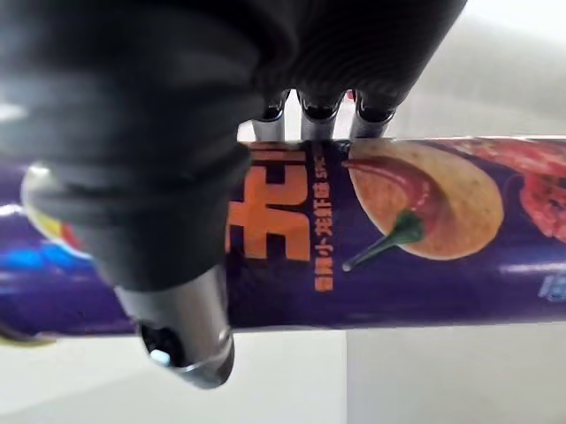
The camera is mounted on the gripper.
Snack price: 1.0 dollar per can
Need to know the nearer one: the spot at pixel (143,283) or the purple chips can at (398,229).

In this photo, of the spot at pixel (143,283) and the purple chips can at (398,229), the one closer to the camera is the spot at pixel (143,283).

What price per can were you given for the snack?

The price given is 1.0 dollar per can.

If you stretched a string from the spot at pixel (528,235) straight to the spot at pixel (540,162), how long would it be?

The spot at pixel (528,235) and the spot at pixel (540,162) are 30 millimeters apart.

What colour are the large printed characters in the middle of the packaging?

Orange.

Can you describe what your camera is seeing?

A black gripper with metallic fingertips is around a shiny purple snack tube lying sideways, printed with Chinese characters and food pictures, against a pale background.

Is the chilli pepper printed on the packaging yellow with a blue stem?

No, it's red with a green stem.

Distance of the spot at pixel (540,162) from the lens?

Along the camera's viewing axis, the spot at pixel (540,162) is 94 millimeters out.

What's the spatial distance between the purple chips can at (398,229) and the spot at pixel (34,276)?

In the real scene, the purple chips can at (398,229) and the spot at pixel (34,276) are separated by 118 millimeters, point to point.

